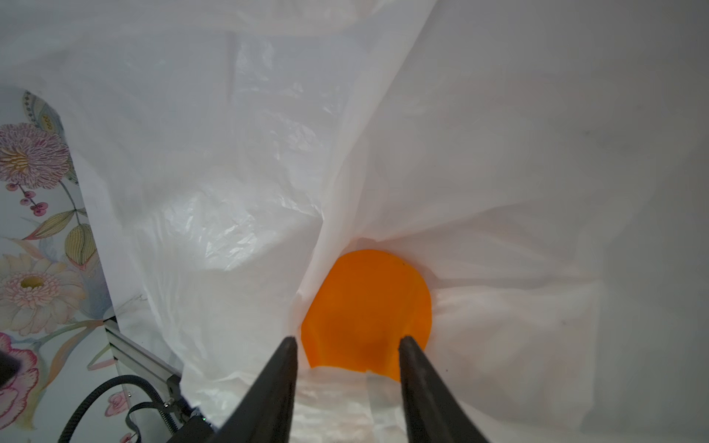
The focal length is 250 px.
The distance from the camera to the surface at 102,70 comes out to 273 millimetres.
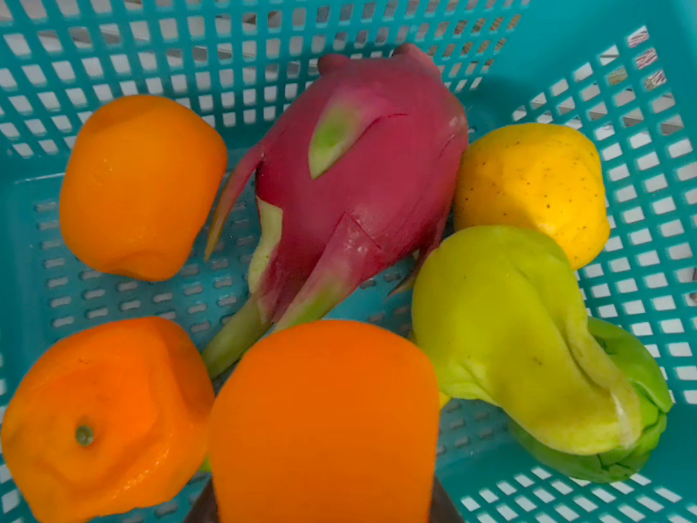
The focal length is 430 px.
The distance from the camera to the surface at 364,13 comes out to 190 millimetres.
